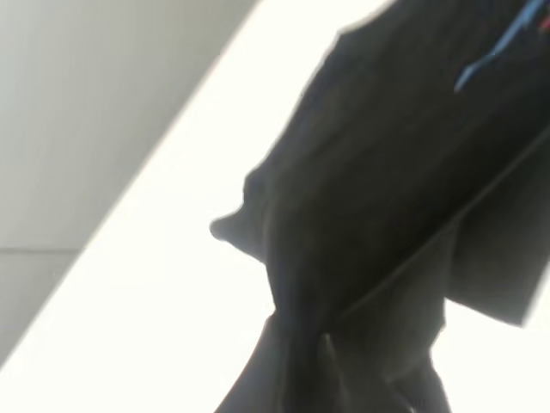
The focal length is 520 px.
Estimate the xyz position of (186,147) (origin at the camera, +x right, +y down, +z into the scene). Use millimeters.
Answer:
(-72, -47, 434)

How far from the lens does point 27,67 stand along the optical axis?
19.64 inches

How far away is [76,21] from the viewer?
1.609 feet

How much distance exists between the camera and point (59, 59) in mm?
498

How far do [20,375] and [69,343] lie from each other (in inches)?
2.43

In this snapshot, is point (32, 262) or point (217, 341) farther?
point (32, 262)

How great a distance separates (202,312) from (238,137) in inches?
5.58

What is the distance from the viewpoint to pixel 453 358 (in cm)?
34.4

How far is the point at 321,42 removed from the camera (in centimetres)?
40.0

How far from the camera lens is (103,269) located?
1.477 ft

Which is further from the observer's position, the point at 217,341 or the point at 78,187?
the point at 78,187

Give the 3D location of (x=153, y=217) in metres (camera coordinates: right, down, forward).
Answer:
(-0.101, 0.011, 0.438)

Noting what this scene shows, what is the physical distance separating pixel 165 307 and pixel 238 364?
7.7 centimetres

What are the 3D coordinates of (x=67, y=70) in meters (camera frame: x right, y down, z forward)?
(-0.196, -0.127, 0.500)

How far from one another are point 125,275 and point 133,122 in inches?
7.11

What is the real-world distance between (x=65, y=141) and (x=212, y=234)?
213 millimetres

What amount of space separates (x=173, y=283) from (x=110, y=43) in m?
0.239

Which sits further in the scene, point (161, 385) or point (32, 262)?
point (32, 262)

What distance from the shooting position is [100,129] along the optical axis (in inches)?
21.14

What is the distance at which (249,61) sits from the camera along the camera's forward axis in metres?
0.421

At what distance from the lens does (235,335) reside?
0.400 m
